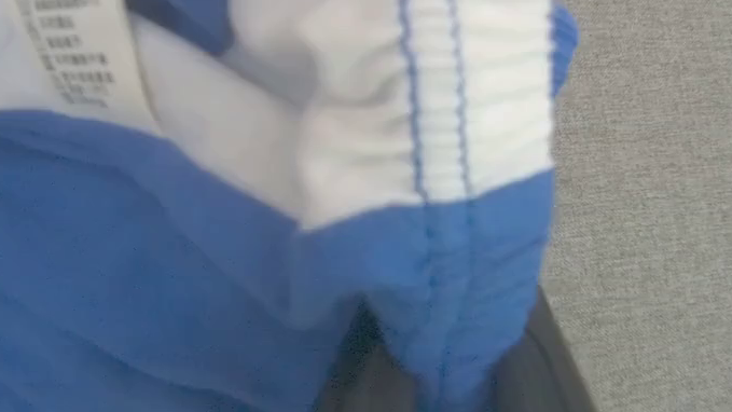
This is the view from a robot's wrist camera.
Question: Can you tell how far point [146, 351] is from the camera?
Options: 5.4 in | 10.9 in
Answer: 5.4 in

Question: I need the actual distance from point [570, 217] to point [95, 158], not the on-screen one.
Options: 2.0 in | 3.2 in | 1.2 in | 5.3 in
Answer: 5.3 in

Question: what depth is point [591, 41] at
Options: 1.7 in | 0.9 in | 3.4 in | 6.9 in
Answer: 6.9 in

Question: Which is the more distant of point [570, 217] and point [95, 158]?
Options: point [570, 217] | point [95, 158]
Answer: point [570, 217]

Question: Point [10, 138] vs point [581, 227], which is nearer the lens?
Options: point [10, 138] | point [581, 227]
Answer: point [10, 138]

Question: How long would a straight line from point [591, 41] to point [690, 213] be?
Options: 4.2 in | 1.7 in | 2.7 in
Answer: 2.7 in

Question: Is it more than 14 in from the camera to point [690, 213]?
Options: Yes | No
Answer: No

